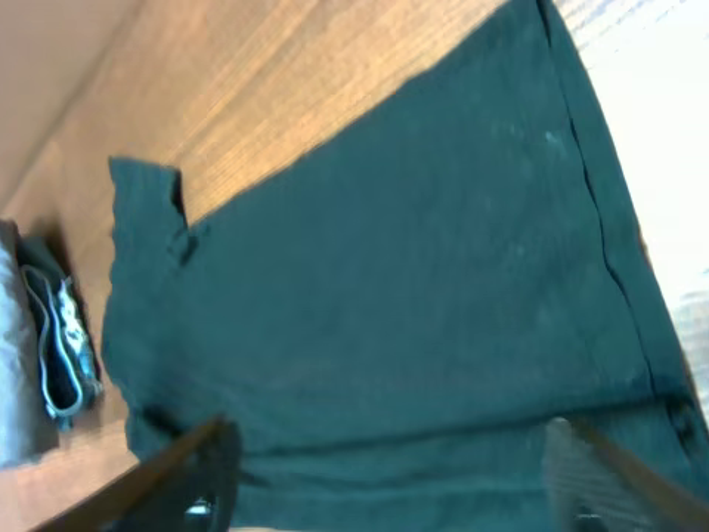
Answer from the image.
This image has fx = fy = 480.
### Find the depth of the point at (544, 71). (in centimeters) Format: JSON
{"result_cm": 23.4}

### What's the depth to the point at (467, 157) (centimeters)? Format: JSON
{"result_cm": 26.7}

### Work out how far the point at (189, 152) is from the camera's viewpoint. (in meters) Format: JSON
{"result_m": 0.446}

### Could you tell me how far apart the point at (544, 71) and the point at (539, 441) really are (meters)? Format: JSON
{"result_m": 0.194}

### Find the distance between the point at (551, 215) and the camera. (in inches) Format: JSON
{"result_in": 9.4}

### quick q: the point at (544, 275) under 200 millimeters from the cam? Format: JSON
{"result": false}

